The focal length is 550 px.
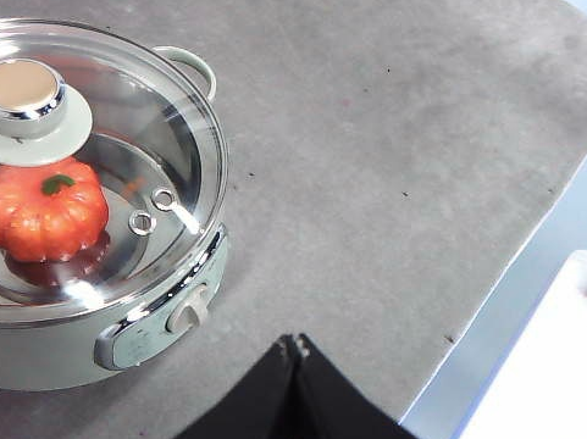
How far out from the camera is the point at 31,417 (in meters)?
0.399

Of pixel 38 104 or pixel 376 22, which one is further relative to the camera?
pixel 376 22

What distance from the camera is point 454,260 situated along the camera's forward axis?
55.3 cm

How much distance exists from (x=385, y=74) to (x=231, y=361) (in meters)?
0.407

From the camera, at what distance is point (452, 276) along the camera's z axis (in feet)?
1.776

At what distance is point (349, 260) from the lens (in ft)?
1.733

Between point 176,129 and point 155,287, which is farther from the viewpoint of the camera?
point 176,129

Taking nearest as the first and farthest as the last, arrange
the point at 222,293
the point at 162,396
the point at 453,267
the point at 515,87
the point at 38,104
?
the point at 38,104 → the point at 162,396 → the point at 222,293 → the point at 453,267 → the point at 515,87

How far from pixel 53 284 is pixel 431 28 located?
579 mm

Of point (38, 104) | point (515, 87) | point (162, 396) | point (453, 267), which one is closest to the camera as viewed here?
point (38, 104)

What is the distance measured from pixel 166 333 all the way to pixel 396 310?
0.224m

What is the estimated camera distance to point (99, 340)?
0.339 m

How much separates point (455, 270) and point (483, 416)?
0.142 m

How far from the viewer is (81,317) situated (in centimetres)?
31.2

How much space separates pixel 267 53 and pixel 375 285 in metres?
0.314

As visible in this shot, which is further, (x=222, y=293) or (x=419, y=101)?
(x=419, y=101)

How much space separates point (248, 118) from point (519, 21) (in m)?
0.454

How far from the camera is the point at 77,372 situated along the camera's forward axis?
0.369 m

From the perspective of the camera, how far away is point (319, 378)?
10.4cm

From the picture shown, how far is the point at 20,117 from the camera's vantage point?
0.311 metres

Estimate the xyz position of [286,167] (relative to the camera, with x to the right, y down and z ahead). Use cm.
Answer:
(-0.8, -5.3, 57.3)

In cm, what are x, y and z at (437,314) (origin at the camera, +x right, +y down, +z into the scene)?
(13.4, 8.8, 51.4)

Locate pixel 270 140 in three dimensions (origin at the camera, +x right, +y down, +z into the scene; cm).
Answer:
(-2.4, -8.3, 58.8)
